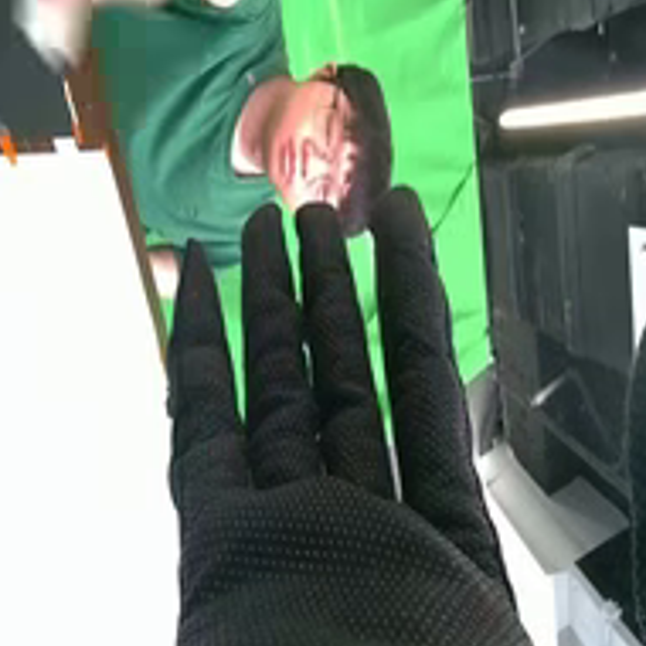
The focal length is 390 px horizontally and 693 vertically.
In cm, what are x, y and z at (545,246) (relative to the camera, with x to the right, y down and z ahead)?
(130.2, -25.1, 227.6)

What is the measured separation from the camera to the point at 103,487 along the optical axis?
0.952 ft

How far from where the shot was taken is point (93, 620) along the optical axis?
0.807ft

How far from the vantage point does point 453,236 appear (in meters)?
1.470

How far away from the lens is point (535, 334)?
2.593 meters

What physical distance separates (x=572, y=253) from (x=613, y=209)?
0.256 meters

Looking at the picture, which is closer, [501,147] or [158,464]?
[158,464]

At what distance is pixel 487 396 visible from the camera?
3199 millimetres

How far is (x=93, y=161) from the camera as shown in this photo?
0.399m

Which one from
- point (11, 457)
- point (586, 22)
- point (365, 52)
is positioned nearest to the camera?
point (11, 457)

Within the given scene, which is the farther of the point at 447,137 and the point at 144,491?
the point at 447,137

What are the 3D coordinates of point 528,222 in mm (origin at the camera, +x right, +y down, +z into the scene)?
(1251, -343, 2371)

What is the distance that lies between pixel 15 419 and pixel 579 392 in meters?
2.772

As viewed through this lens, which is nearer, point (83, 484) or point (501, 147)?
point (83, 484)

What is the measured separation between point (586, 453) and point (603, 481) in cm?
32.3

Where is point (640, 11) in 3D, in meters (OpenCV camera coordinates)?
(1.490, -0.820, 1.855)

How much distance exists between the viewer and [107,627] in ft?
0.845

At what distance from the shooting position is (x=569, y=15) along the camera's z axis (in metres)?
2.004

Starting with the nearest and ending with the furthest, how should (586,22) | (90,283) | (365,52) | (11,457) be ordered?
(11,457) → (90,283) → (365,52) → (586,22)

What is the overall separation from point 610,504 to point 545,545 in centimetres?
42.9

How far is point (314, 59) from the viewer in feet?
4.369

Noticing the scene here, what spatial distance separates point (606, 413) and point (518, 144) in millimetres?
1020

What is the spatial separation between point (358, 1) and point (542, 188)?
1.481m
